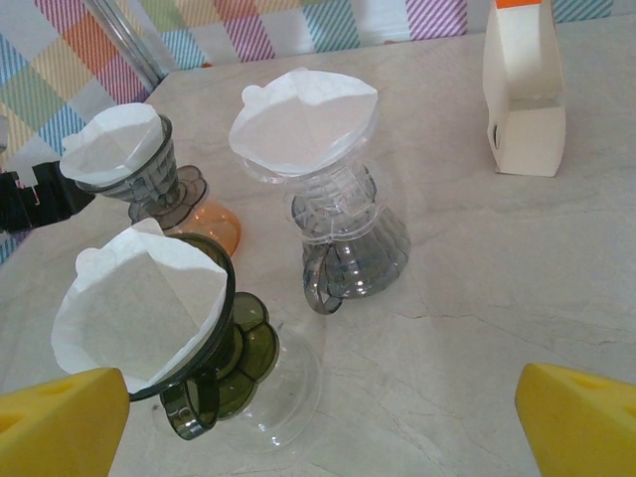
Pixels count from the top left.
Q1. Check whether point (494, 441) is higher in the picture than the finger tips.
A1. no

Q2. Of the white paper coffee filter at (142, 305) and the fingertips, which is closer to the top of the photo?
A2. the white paper coffee filter at (142, 305)

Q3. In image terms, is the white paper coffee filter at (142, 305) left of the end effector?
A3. yes

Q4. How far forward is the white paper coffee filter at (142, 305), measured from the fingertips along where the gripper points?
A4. ~14.1 centimeters

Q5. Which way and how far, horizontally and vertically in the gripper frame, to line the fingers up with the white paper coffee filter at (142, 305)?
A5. left: 11.4 centimeters and down: 7.9 centimeters

